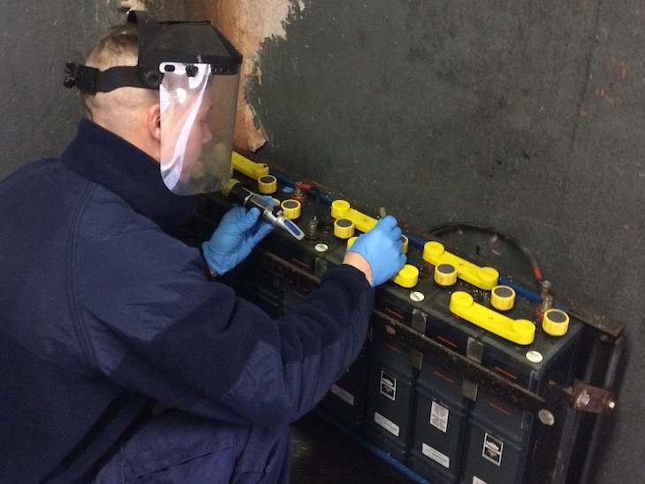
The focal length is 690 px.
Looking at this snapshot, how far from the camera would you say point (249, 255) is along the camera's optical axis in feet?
5.15

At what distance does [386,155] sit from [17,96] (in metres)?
0.92

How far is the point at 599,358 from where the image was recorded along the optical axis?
4.24 ft

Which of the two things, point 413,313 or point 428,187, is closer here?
point 413,313

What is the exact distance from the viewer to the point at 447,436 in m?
1.38

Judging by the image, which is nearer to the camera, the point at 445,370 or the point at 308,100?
the point at 445,370

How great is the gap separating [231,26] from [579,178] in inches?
38.6

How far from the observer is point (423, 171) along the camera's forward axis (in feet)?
5.00

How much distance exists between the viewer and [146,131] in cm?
117

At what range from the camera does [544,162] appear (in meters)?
1.30

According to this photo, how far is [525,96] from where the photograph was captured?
1275 millimetres

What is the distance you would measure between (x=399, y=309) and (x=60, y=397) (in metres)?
0.62

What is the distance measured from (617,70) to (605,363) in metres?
0.53

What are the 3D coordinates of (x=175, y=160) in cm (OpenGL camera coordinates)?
(-26, 14, -120)

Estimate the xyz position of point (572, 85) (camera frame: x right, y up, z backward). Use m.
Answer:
(0.44, 0.27, -1.20)

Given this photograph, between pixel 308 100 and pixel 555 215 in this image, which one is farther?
pixel 308 100

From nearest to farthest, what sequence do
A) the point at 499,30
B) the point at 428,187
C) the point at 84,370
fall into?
1. the point at 84,370
2. the point at 499,30
3. the point at 428,187

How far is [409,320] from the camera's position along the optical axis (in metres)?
1.30

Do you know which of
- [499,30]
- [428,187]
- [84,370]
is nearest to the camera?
[84,370]

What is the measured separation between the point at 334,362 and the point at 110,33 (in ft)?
2.27

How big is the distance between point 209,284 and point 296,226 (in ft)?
1.22

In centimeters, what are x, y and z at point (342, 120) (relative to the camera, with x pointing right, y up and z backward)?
(5, 29, -164)

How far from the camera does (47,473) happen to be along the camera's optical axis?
1.14 meters
